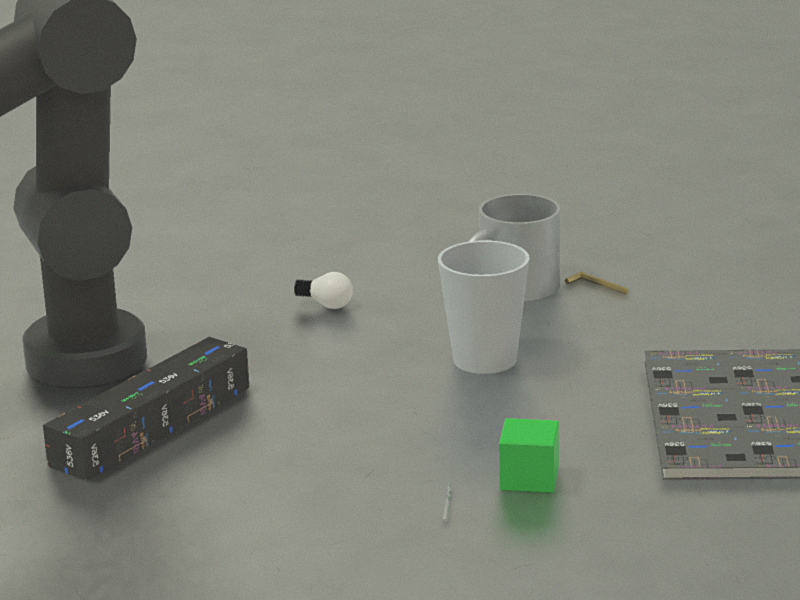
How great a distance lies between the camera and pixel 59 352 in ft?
6.05

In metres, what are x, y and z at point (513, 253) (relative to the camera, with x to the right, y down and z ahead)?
(0.102, -0.042, 1.867)

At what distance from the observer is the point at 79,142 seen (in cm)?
178.7

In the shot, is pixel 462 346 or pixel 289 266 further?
pixel 289 266

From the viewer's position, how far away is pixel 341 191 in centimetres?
228.5

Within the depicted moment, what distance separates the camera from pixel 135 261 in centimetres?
212.1

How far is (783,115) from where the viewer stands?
8.108 feet

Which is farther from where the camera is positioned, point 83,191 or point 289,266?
point 289,266

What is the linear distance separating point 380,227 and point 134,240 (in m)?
0.26

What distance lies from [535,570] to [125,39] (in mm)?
575

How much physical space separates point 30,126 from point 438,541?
3.655ft

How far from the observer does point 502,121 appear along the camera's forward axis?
8.145 ft

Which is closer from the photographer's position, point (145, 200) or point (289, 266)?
point (289, 266)

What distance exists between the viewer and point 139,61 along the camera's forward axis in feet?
9.01

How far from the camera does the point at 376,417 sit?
1.79 meters

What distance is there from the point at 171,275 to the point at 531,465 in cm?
57.1

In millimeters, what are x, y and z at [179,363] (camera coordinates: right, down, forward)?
(-192, 55, 1804)
